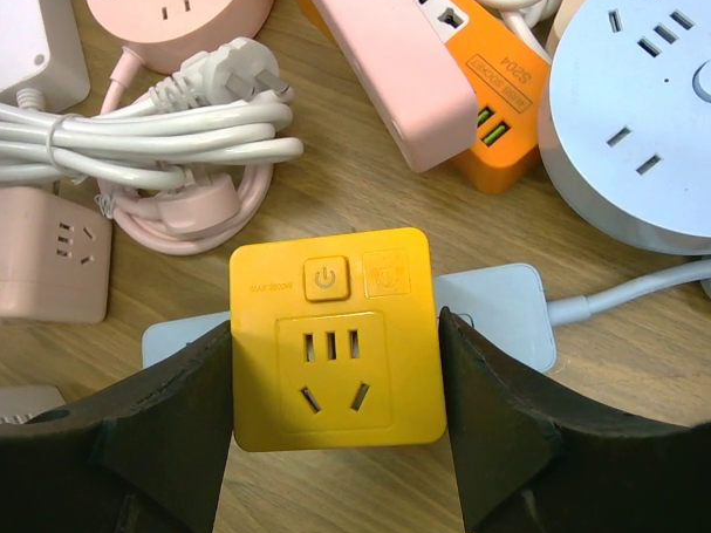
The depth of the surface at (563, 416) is 0.072 meters.
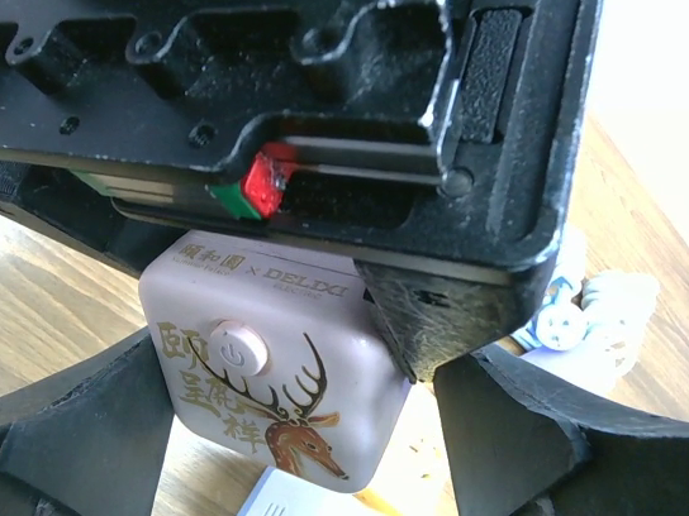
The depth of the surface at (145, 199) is 0.070 meters.
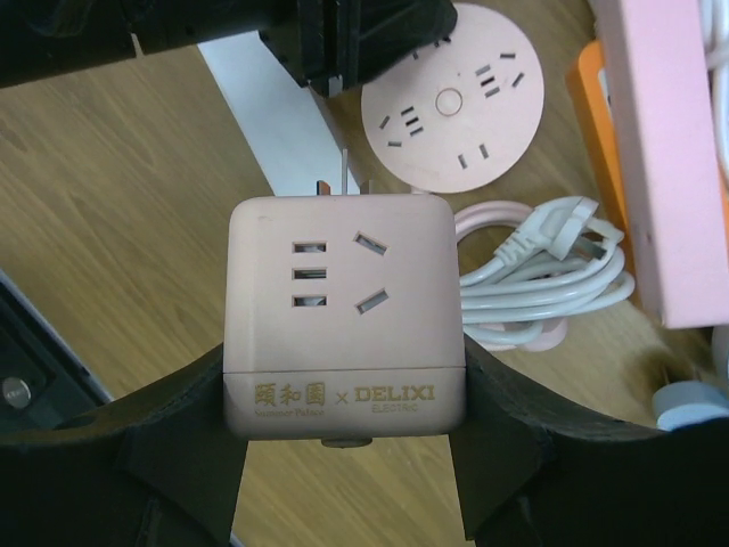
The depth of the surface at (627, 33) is 0.185 meters.
